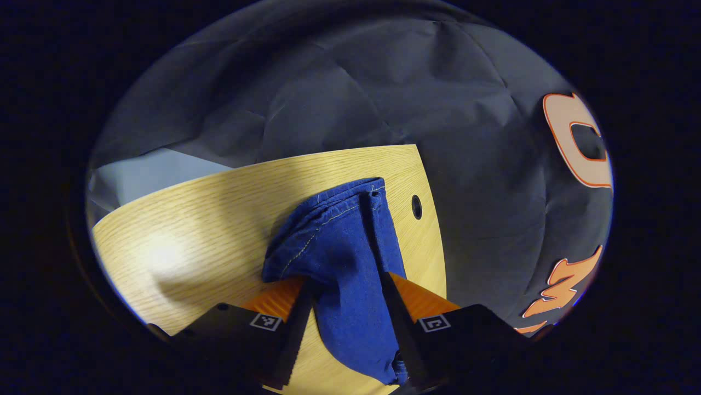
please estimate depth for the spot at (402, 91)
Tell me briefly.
The estimated depth of the spot at (402, 91) from the camera is 0.362 metres.

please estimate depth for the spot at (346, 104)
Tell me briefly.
The estimated depth of the spot at (346, 104) from the camera is 0.432 metres.

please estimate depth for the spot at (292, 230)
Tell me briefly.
The estimated depth of the spot at (292, 230) from the camera is 0.146 metres.

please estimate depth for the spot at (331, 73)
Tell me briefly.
The estimated depth of the spot at (331, 73) from the camera is 0.356 metres.

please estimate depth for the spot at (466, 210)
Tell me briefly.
The estimated depth of the spot at (466, 210) from the camera is 0.406 metres.

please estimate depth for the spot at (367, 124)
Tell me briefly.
The estimated depth of the spot at (367, 124) from the camera is 0.472 metres.

